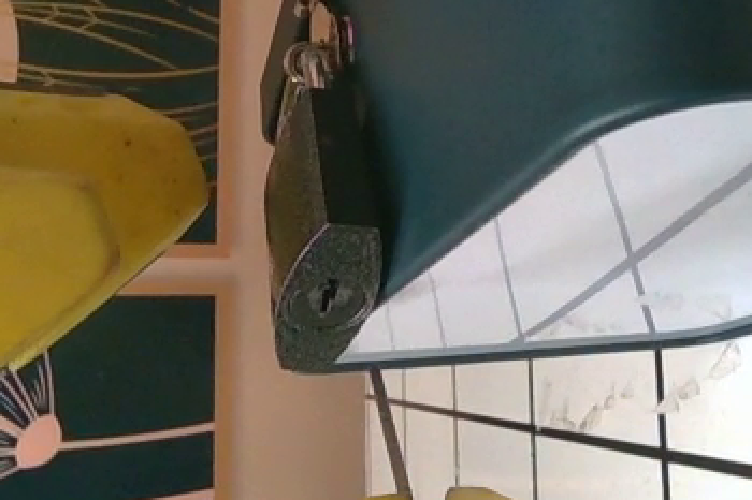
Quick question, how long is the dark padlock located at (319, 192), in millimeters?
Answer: approximately 42 mm
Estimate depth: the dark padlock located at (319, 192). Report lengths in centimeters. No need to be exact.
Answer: approximately 11 cm
